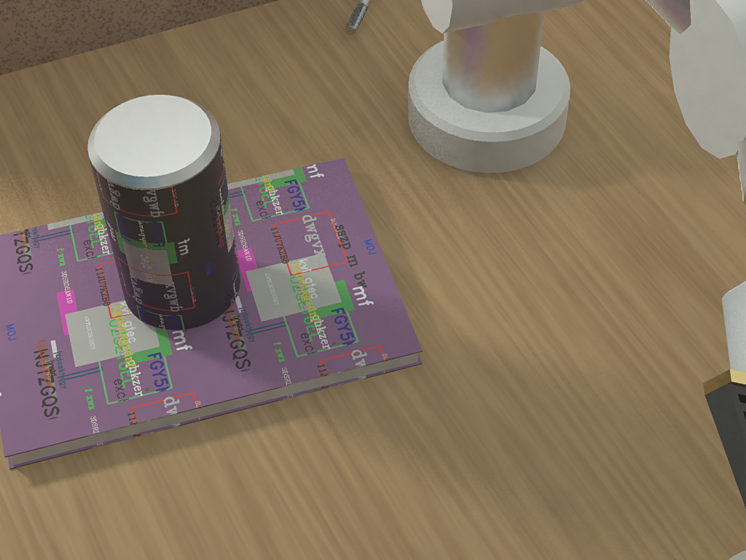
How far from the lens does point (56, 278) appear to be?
0.760m

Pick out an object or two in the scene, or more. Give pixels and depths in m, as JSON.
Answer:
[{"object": "bolt", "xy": [357, 16], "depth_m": 0.908}]

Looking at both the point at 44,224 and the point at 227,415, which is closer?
the point at 227,415

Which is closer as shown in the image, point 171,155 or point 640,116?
point 171,155

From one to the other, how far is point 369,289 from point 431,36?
0.237m

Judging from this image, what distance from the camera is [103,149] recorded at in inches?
25.70

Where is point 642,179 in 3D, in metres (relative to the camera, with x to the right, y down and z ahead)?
(0.167, -0.063, 0.821)

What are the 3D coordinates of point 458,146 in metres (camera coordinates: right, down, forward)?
(0.052, -0.082, 0.809)

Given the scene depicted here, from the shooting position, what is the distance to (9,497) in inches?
26.90

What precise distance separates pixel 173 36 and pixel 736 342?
1.675 ft

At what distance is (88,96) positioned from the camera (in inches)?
34.43

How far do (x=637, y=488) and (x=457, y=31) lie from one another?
283 millimetres

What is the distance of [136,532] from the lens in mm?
670

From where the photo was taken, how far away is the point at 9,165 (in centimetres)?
83.5

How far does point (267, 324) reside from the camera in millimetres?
736

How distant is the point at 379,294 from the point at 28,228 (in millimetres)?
214

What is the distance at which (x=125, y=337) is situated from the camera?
0.732 m

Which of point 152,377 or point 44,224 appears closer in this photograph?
point 152,377
